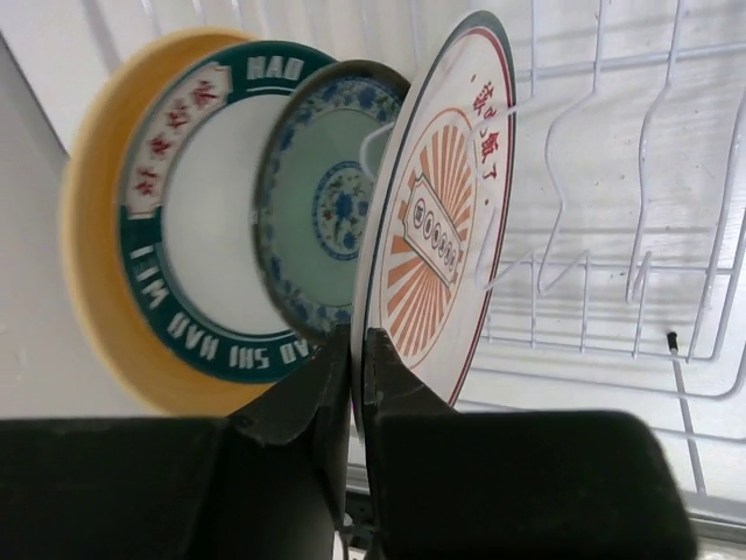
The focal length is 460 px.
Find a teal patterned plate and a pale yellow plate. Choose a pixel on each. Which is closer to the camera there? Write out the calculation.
Teal patterned plate: at (315, 191), depth ≈ 22.7 cm
Pale yellow plate: at (112, 323), depth ≈ 17.9 cm
Comparison: 17.9 < 22.7
Answer: pale yellow plate
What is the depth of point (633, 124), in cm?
24.3
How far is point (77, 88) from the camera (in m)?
0.381
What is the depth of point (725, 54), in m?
0.215
